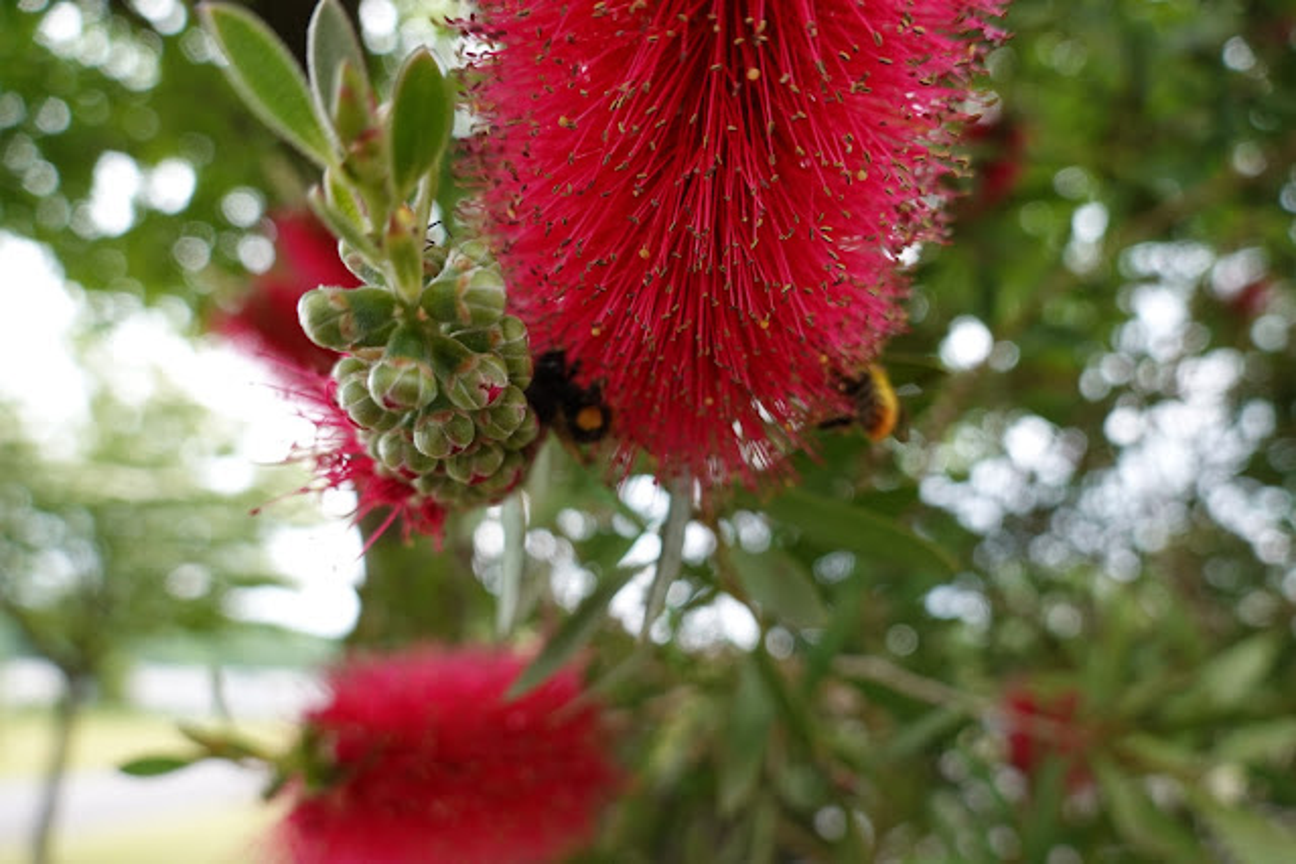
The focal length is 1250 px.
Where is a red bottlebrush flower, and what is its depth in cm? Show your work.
Pixel: (360, 465)
Edges: (293, 386), (437, 540)
Span in pixels = sqrt((437 - 293)^2 + (540 - 386)^2) = 211 px
True span: about 3.8 cm
Distance from the camera = focal length * true span / span in pixels = 1250 * 3.8 / 211 = 22.5 cm
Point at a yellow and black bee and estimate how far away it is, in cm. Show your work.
Pixel: (566, 400)
Edges: (536, 360), (599, 441)
Span in pixels = sqrt((599 - 536)^2 + (441 - 360)^2) = 103 px
True span: about 1.9 cm
Distance from the camera = focal length * true span / span in pixels = 1250 * 1.9 / 103 = 23.1 cm
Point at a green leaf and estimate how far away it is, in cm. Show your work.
Pixel: (858, 532)
Edges: (771, 501), (956, 564)
Span in pixels = sqrt((956 - 771)^2 + (564 - 501)^2) = 195 px
True span: about 4.2 cm
Distance from the camera = focal length * true span / span in pixels = 1250 * 4.2 / 195 = 26.9 cm
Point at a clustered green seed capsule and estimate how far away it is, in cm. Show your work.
Pixel: (435, 378)
Edges: (380, 289), (504, 495)
Span in pixels = sqrt((504 - 380)^2 + (495 - 289)^2) = 240 px
True span: about 3.6 cm
Distance from the camera = focal length * true span / span in pixels = 1250 * 3.6 / 240 = 18.8 cm
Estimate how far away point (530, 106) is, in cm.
22.5
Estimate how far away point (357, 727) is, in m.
0.347
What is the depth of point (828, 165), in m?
0.216
